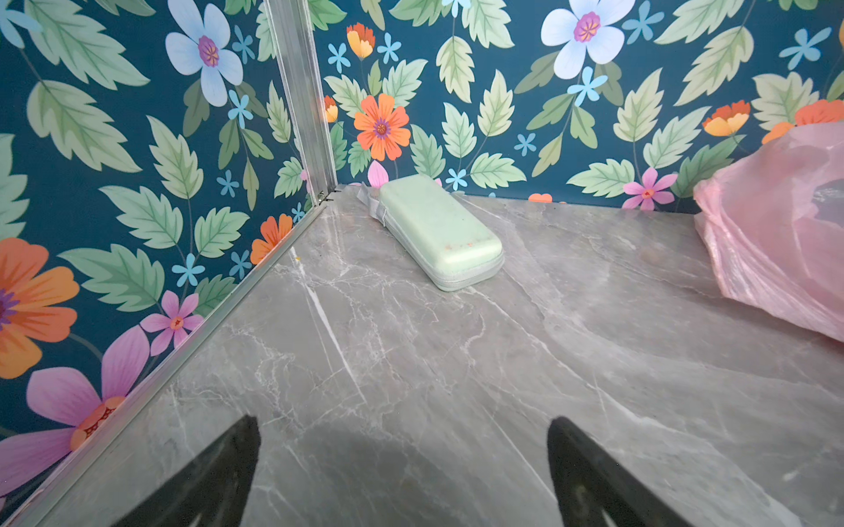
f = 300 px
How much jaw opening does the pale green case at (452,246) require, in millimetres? Close to 74mm.
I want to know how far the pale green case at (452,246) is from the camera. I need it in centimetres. It's roughly 25.7cm from the lens.
